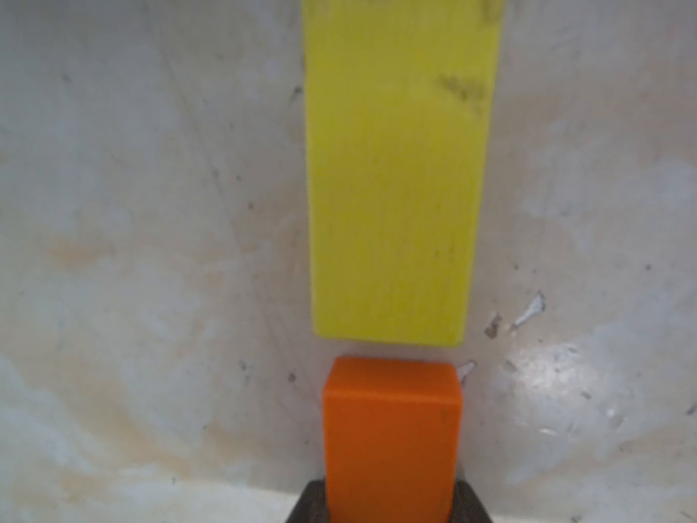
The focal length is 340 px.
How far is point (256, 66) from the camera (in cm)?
6.1
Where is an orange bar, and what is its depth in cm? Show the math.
Pixel: (391, 402)
Edge pixels: (326, 471), (454, 471)
Size in pixels = 454 - 326 = 128 px
Physical size ≈ 2.7 cm
Depth = focal length × physical size / size in pixels = 340 × 2.7 / 128 = 7.2 cm
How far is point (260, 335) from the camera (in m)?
0.08
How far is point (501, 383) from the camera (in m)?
0.08
